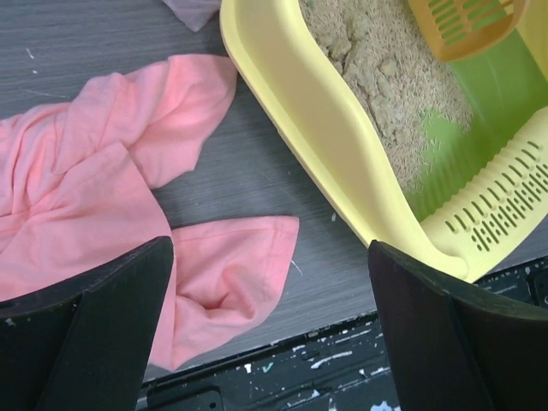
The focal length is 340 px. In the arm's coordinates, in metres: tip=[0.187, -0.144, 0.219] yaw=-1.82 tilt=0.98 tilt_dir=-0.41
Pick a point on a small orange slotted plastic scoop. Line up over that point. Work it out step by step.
Small orange slotted plastic scoop: at (459, 29)
Spot straight below the gripper: (224, 238)
Offset right in the image ≈ 0.244 m
Offset up in the image ≈ 0.230 m
Image right, in the arm's axes = (cos(yaw), sin(yaw)) = (cos(-1.82), sin(-1.82)) = (-0.247, -0.969)
Image up, in the arm's axes = (-sin(yaw), cos(yaw)) = (0.969, -0.247)
Move = offset right × image right + offset up × image up = 0.244 × (-0.247, -0.969) + 0.230 × (0.969, -0.247) = (0.163, -0.293) m
New position = tip + move = (0.187, -0.144) + (0.163, -0.293) = (0.350, -0.437) m
Length of the move = √(0.163² + (-0.293)²) = 0.335 m
Lined up to begin with (within 0.02 m)? 0.335 ≥ 0.02, so no
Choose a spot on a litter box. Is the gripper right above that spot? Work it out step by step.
Litter box: at (471, 216)
Spot straight below the gripper: (224, 238)
Offset right in the image ≈ 0.226 m
Offset up in the image ≈ 0.024 m
Image right, in the arm's axes = (cos(yaw), sin(yaw)) = (cos(-1.82), sin(-1.82)) = (-0.247, -0.969)
Image up, in the arm's axes = (-sin(yaw), cos(yaw)) = (0.969, -0.247)
Move = offset right × image right + offset up × image up = 0.226 × (-0.247, -0.969) + 0.024 × (0.969, -0.247) = (-0.033, -0.225) m
New position = tip + move = (0.187, -0.144) + (-0.033, -0.225) = (0.154, -0.369) m
Length of the move = √((-0.033)² + (-0.225)²) = 0.227 m
Lined up (within 0.02 m)? 0.227 ≥ 0.02, so no
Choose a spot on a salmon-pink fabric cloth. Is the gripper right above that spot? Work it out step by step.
Salmon-pink fabric cloth: at (82, 162)
Spot straight below the gripper: (224, 238)
Offset right in the image ≈ -0.122 m
Offset up in the image ≈ 0.062 m
Image right, in the arm's axes = (cos(yaw), sin(yaw)) = (cos(-1.82), sin(-1.82)) = (-0.247, -0.969)
Image up, in the arm's axes = (-sin(yaw), cos(yaw)) = (0.969, -0.247)
Move = offset right × image right + offset up × image up = -0.122 × (-0.247, -0.969) + 0.062 × (0.969, -0.247) = (0.090, 0.103) m
New position = tip + move = (0.187, -0.144) + (0.090, 0.103) = (0.277, -0.041) m
Length of the move = √(0.090² + 0.103²) = 0.137 m
Lined up (within 0.02 m)? 0.137 ≥ 0.02, so no
